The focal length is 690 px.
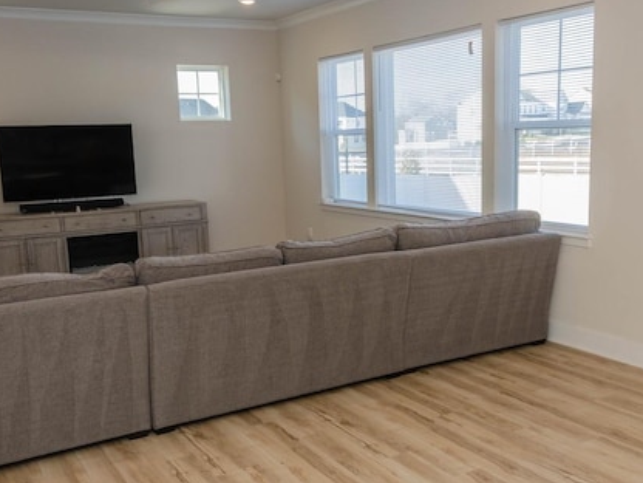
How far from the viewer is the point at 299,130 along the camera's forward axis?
729 centimetres

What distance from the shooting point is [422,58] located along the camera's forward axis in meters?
5.59

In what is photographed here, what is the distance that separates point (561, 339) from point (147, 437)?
8.88 feet

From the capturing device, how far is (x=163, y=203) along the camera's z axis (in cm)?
675

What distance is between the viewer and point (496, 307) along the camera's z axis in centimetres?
420

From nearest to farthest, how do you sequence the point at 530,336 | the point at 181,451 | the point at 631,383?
the point at 181,451
the point at 631,383
the point at 530,336

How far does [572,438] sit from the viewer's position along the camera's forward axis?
3.09 m

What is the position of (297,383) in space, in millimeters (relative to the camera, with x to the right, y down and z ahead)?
(-125, 741, 3608)

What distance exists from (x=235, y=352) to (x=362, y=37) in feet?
12.1

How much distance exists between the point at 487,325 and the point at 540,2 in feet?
6.83

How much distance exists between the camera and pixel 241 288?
3312 mm

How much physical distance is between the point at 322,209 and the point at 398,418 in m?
3.90

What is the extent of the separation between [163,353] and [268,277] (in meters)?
0.61

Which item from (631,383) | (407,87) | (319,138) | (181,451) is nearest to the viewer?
(181,451)

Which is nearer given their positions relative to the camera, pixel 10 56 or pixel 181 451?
pixel 181 451

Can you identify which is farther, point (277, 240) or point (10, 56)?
point (277, 240)

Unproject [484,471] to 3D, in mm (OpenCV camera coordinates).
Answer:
(672, 946, 2819)

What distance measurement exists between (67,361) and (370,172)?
3.81 meters

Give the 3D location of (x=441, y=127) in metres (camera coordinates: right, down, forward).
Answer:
(0.96, -0.91, 5.49)

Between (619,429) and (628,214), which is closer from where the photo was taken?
(619,429)

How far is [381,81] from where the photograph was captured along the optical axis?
19.9 feet

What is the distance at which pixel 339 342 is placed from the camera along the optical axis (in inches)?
145

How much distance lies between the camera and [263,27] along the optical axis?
288 inches
